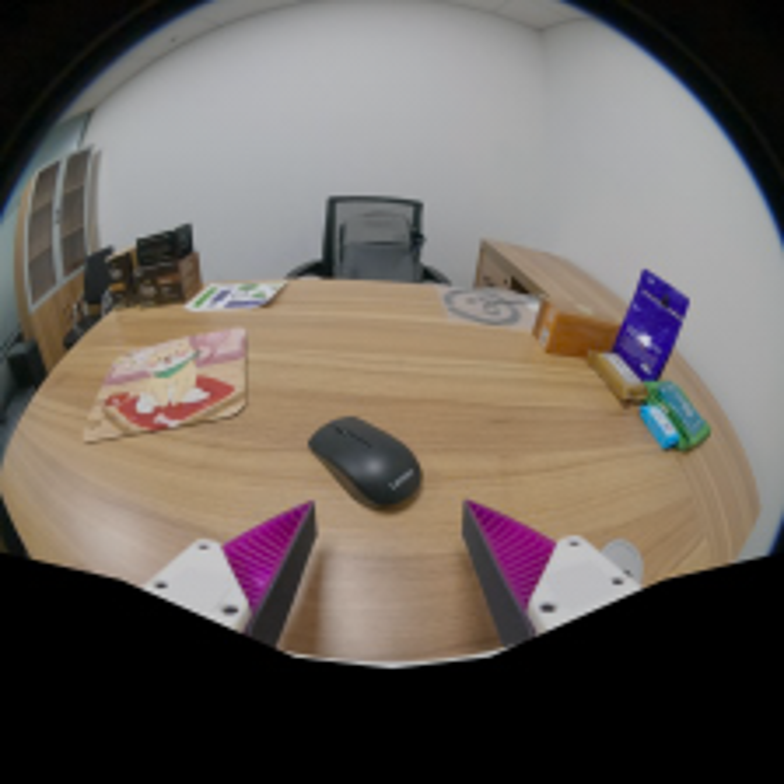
**how wide would u say the dark grey mouse is
A: 12.1 centimetres
B: 5.5 centimetres**
B

